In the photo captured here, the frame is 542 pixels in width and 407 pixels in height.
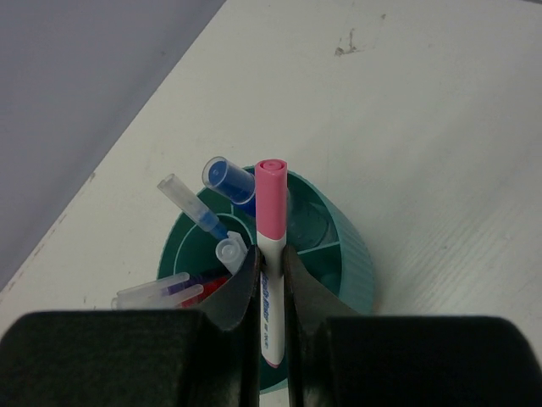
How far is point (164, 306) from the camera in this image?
182 mm

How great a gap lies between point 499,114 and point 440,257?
0.123 metres

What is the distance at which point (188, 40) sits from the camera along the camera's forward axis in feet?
1.754

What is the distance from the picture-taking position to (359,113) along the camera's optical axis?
12.74 inches

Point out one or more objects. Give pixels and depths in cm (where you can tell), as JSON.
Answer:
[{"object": "clear blue-capped tube", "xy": [229, 180]}, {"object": "round teal cup", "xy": [351, 254], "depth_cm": 20.0}, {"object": "pink-capped pen", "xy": [272, 203], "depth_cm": 13.3}]

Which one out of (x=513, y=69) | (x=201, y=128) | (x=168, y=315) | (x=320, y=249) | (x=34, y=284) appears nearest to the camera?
(x=168, y=315)

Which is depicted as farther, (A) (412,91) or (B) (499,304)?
(A) (412,91)

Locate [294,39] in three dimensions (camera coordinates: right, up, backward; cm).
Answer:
(2.0, 20.6, -40.3)

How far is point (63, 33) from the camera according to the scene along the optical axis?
43.9 cm

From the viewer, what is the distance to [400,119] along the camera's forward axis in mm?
299

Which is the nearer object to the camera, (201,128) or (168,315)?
(168,315)

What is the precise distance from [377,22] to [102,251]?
1.455 feet

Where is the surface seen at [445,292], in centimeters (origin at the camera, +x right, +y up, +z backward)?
(12.1, -6.0, -23.8)

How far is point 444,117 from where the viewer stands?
28.0cm

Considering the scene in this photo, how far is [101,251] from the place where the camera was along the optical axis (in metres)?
0.456

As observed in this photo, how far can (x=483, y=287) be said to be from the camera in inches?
8.97

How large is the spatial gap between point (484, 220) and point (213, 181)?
0.199m

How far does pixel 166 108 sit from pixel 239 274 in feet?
1.432
